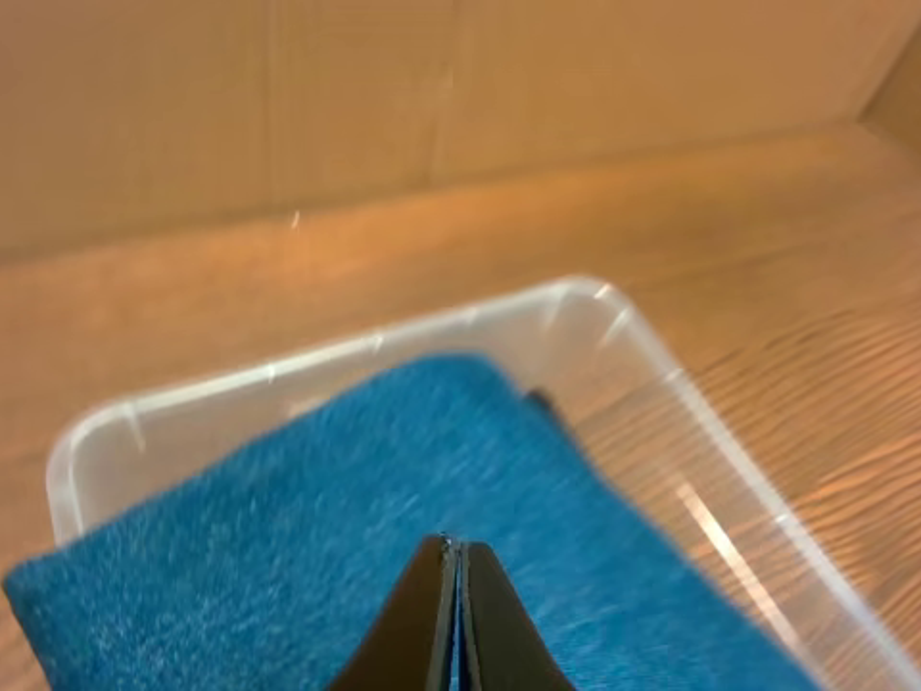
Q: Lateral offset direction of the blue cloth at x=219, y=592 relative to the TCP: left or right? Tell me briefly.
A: That's left.
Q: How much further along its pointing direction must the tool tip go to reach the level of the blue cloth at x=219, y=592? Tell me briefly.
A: I'd say 87 mm.
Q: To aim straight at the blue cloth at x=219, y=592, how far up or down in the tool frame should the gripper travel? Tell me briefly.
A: Estimate: 101 mm down.
